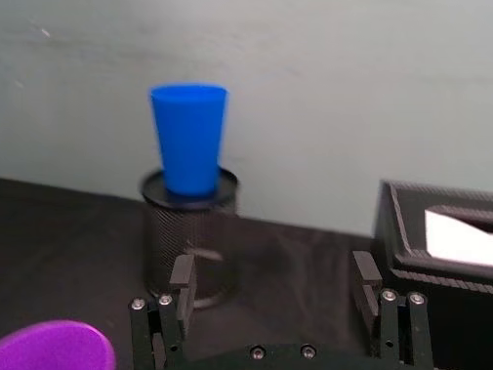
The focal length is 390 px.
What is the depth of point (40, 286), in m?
0.341
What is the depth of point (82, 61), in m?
0.790
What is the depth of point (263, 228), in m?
0.448
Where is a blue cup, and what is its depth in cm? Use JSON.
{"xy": [189, 110], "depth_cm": 28.1}
